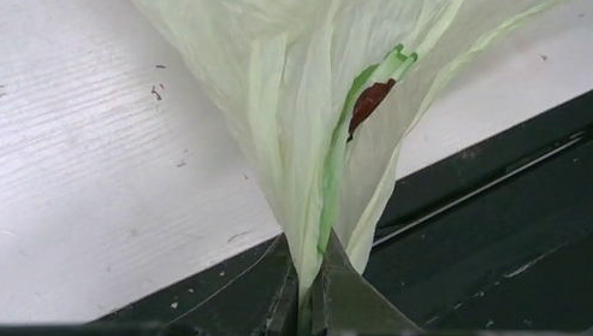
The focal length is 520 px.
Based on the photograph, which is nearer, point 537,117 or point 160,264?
point 160,264

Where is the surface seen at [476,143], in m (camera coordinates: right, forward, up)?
(0.131, 0.370, 0.018)

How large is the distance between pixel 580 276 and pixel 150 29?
1.160 ft

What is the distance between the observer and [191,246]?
1.047 feet

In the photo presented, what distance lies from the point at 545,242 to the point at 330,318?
35.1 centimetres

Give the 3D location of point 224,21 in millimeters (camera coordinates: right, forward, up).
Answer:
(-40, 298, 83)

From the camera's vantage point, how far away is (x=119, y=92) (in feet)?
1.018

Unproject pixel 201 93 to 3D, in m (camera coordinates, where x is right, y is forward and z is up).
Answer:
(-0.057, 0.321, 0.045)

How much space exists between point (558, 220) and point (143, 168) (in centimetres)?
30.0

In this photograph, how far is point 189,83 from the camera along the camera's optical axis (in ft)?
1.048

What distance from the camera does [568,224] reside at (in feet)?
1.259

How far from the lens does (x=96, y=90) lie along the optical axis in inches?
12.11

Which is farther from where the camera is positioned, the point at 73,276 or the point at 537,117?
the point at 537,117

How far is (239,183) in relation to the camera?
0.326 metres

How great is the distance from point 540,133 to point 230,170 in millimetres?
234

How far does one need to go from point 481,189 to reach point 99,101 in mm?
261

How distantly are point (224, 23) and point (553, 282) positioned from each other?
300 millimetres

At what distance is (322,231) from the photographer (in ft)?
0.417

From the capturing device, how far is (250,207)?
0.328 meters

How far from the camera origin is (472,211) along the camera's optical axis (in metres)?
0.366
